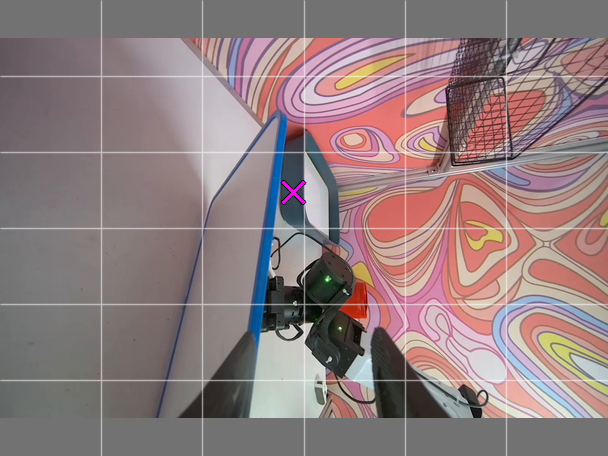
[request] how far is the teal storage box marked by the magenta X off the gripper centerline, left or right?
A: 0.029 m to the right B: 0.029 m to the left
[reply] B
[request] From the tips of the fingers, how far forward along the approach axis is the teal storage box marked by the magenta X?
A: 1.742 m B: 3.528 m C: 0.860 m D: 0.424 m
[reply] D
